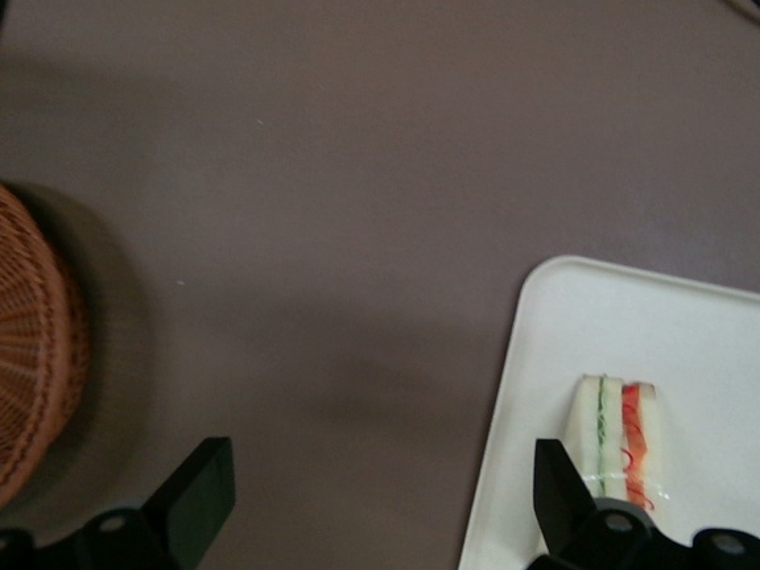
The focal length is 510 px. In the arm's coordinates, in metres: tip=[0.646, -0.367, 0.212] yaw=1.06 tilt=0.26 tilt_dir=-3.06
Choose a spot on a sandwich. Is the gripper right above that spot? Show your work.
Sandwich: pixel (619, 438)
Going straight down, the gripper lands at: (451, 366)
Offset right in the image ≈ 0.108 m
Offset up in the image ≈ -0.039 m
Image right, in the arm's axes = (cos(yaw), sin(yaw)) = (cos(1.06), sin(1.06)) = (0.489, 0.872)
Image up, in the arm's axes = (-sin(yaw), cos(yaw)) = (-0.872, 0.489)
Move = offset right · image right + offset up · image up = 0.108 · (0.489, 0.872) + (-0.039) · (-0.872, 0.489) = (0.087, 0.075) m
Target = tip + move = (0.646, -0.367) + (0.087, 0.075) = (0.733, -0.292) m
Length of the move = √(0.087² + 0.075²) = 0.115 m
Lined up (within 0.02 m)? 0.115 ≥ 0.02, so no
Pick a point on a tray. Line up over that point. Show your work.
Tray: pixel (739, 379)
Going straight down, the gripper lands at: (451, 366)
Offset right in the image ≈ 0.194 m
Offset up in the image ≈ -0.007 m
Image right, in the arm's axes = (cos(yaw), sin(yaw)) = (cos(1.06), sin(1.06)) = (0.489, 0.872)
Image up, in the arm's axes = (-sin(yaw), cos(yaw)) = (-0.872, 0.489)
Move = offset right · image right + offset up · image up = 0.194 · (0.489, 0.872) + (-0.007) · (-0.872, 0.489) = (0.101, 0.166) m
Target = tip + move = (0.646, -0.367) + (0.101, 0.166) = (0.747, -0.201) m
Length of the move = √(0.101² + 0.166²) = 0.194 m
Lined up before moving (within 0.02 m)? 0.194 ≥ 0.02, so no
